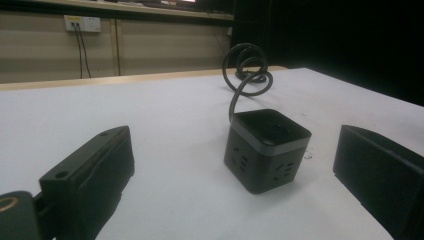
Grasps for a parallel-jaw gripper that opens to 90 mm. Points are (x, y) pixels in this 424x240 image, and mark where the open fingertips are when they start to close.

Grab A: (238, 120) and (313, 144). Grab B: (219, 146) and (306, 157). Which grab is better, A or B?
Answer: B

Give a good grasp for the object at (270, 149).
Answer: [[221, 137], [308, 165]]

